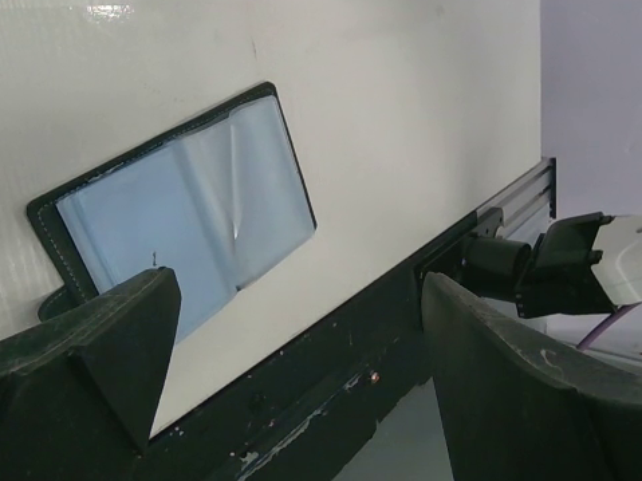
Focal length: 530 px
> Could you estimate how far the card holder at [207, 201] is from the camera in centimeters? Digits only.
28.0
> Side offset from my fingertips to the card holder in centimeters? Digits only. Count right as positive.
-5.5
